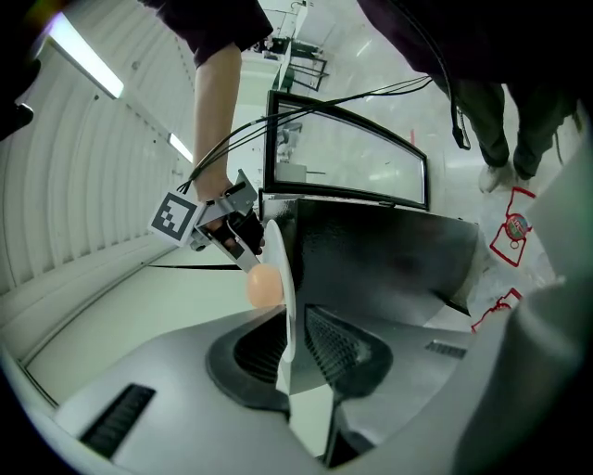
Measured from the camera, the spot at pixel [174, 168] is 2.522 m away.
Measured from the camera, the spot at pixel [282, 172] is 0.456 m away.
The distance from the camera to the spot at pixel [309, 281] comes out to 0.113 m.
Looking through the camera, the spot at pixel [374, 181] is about 0.617 m away.
